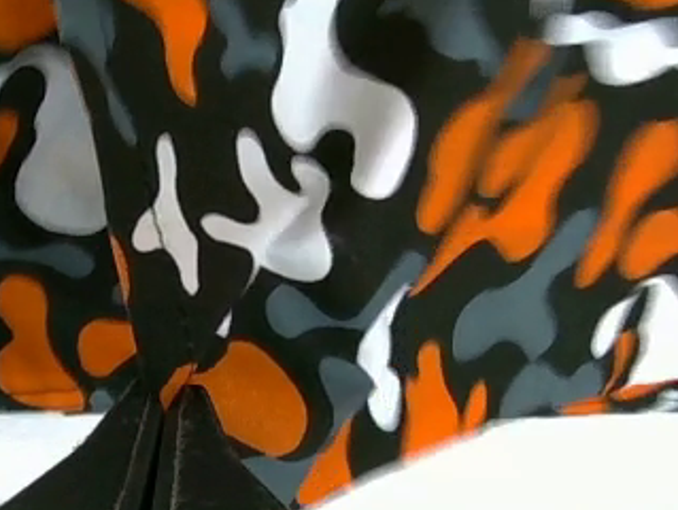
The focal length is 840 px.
From this vantage point, how far off is the point at (366,98) in inches? Tell me briefly.
Estimated at 8.9 inches.
Length of the straight line joining the point at (270,173) and the point at (366,98) in inches? Tell me briefly.
Approximately 1.2 inches.
What's the as-the-crow-flies distance from the point at (598,438) to the point at (662,143) in inches? Tell me briefly.
The distance is about 5.9 inches.
What's the depth to the point at (662,143) in inches? Tell me briefly.
Depth: 11.2 inches.
Can you see whether the point at (302,49) or the point at (598,438) is farther from the camera? Tell me briefly.
The point at (598,438) is further away.
Please determine how far apart the point at (171,94) and the point at (28,372) are. In inches, please. Tell me briefly.
Around 4.1 inches, point to point.
